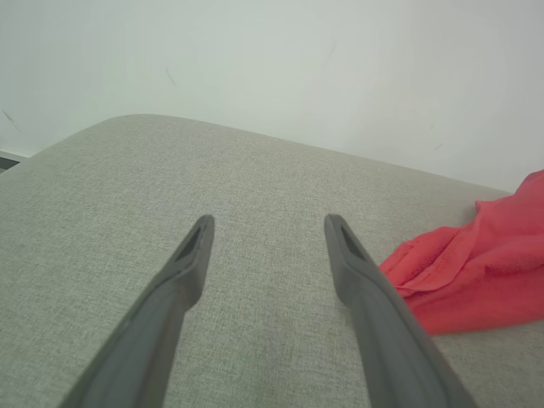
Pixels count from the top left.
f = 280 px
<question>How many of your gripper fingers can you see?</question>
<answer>Two fingers</answer>
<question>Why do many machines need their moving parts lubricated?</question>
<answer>Lubrication reduces friction between moving parts, which limits wear and heat.</answer>
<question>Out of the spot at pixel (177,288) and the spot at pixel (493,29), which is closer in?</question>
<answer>The spot at pixel (177,288)</answer>
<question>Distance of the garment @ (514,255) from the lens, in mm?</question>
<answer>209 mm</answer>
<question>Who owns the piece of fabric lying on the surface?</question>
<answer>I can't tell from the photo who owns the fabric.</answer>
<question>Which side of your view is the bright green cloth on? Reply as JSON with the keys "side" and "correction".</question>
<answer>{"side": "right", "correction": "The cloth is red, not bright green."}</answer>
